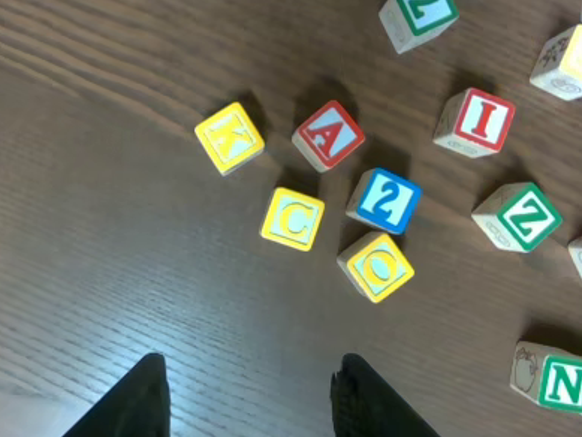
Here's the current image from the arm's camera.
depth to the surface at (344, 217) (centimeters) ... 31
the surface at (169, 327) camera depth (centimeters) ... 30
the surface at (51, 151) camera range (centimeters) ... 29
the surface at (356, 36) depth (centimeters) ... 31
